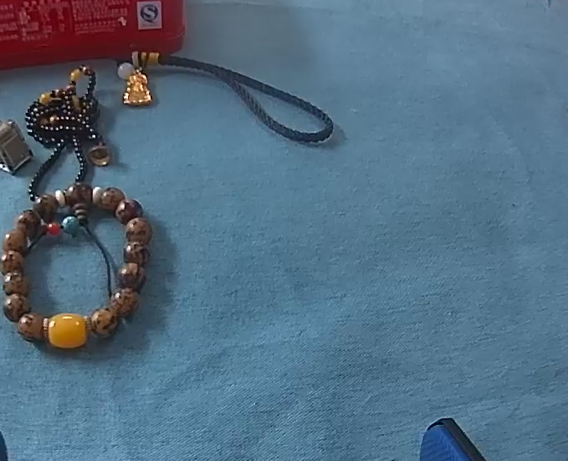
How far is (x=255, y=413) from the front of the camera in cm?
17.0

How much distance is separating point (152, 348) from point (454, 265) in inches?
5.53

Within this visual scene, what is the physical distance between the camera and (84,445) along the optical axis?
0.498 ft

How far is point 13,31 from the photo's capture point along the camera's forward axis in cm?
27.3

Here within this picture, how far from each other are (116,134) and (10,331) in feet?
0.401

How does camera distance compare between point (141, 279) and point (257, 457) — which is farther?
point (141, 279)

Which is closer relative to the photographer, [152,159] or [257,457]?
[257,457]

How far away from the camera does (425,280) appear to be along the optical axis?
0.222m

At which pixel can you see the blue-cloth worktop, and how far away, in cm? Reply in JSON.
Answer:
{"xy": [423, 210], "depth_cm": 25.1}

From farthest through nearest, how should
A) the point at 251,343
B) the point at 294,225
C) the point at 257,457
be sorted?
1. the point at 294,225
2. the point at 251,343
3. the point at 257,457

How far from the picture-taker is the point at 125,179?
0.769 feet

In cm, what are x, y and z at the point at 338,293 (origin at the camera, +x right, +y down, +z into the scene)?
(2.3, 2.6, 20.9)

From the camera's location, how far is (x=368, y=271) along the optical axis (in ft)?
0.720

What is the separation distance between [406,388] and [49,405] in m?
0.132

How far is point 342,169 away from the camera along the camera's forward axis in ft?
0.855

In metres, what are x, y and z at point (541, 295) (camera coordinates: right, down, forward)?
(0.127, 0.029, 0.228)

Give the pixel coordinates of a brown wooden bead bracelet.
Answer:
(79, 273)

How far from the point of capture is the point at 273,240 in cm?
22.2

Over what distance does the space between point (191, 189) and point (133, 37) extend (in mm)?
133
